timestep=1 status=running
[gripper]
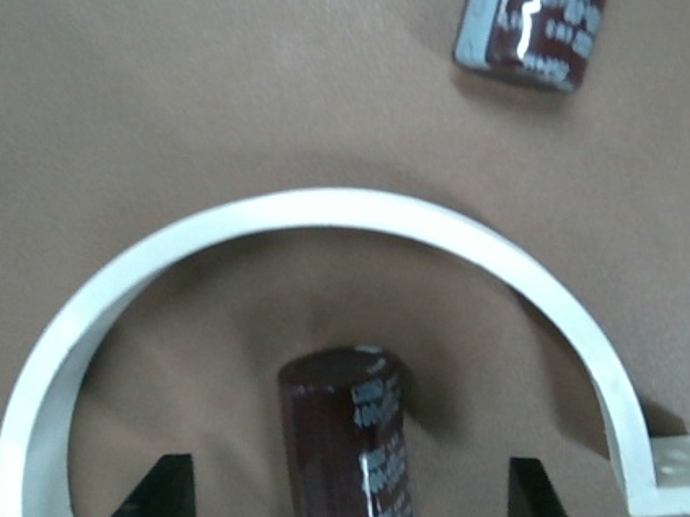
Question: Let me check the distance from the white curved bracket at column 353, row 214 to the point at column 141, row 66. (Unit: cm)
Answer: 6.6

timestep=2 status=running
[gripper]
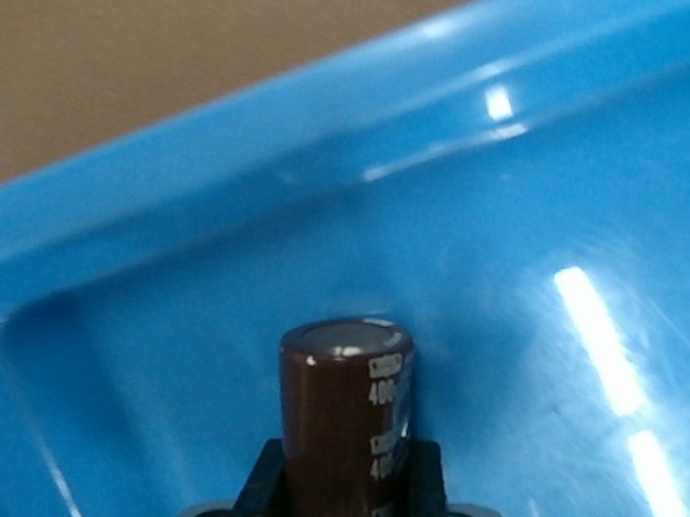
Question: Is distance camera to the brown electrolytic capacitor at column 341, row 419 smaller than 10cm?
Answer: no

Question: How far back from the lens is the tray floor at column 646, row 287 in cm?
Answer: 14.2

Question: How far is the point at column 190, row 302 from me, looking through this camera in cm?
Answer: 15.5

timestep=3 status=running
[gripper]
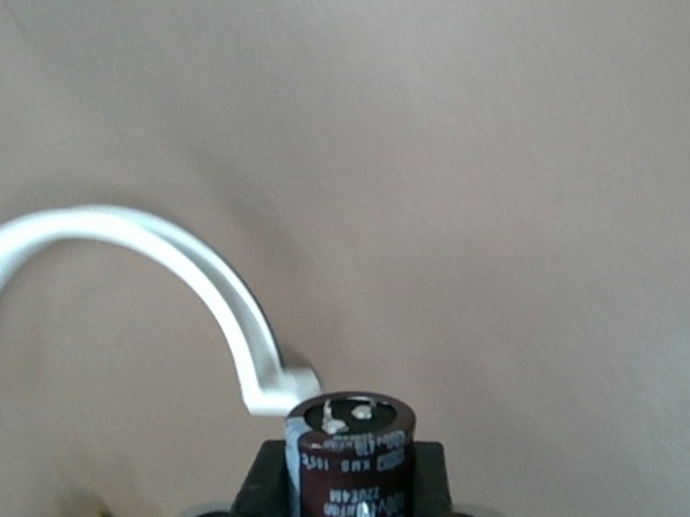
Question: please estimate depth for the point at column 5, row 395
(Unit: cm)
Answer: 32.9

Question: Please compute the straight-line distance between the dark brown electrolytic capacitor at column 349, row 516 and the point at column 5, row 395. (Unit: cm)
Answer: 26.2

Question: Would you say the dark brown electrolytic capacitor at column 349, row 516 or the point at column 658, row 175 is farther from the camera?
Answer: point at column 658, row 175

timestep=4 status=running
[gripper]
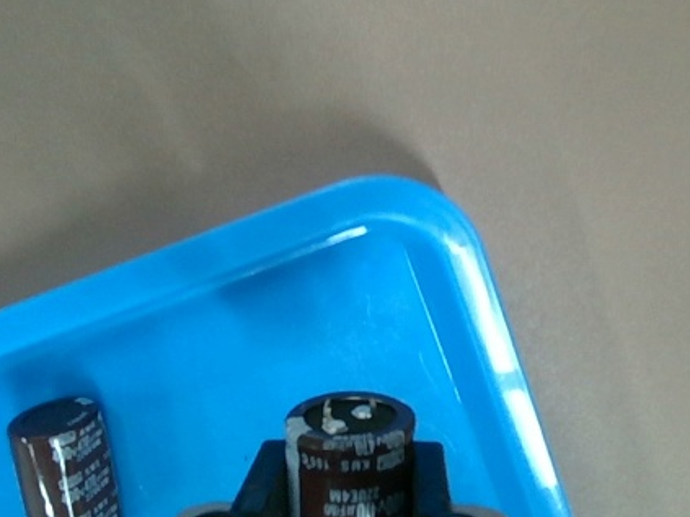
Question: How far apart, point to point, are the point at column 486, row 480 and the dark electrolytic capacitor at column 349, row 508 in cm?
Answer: 14.3

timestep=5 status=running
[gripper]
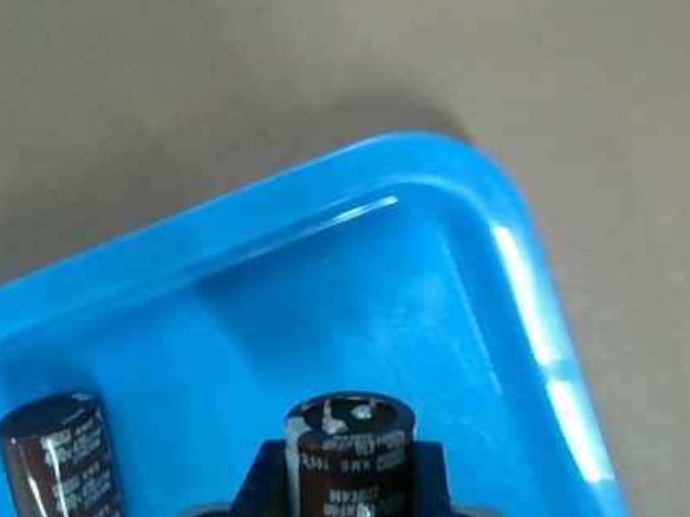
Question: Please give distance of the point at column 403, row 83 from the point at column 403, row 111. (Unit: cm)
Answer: 0.8

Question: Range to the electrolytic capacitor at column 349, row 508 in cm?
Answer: 13.2

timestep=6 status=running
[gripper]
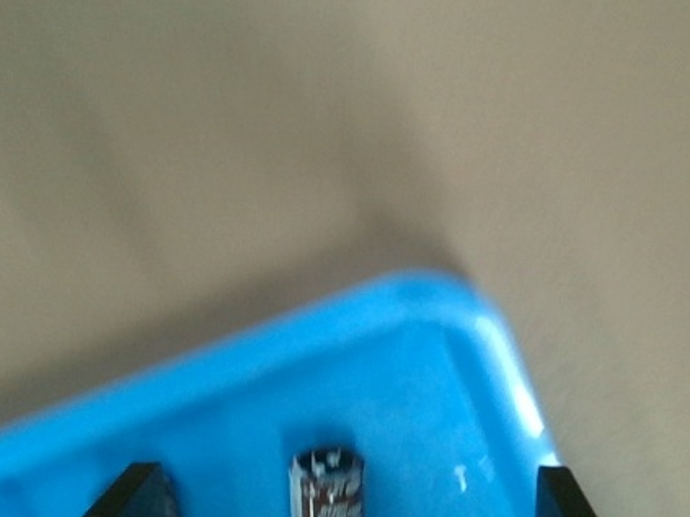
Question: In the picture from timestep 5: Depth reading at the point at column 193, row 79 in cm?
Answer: 19.3

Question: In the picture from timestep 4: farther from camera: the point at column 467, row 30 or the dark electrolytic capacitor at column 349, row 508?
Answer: point at column 467, row 30

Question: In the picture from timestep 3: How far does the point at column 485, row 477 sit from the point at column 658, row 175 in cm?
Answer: 15.2

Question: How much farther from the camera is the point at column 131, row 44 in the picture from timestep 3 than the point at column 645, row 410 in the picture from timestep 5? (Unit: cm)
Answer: 5.9

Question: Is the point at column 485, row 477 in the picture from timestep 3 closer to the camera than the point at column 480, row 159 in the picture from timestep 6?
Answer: no

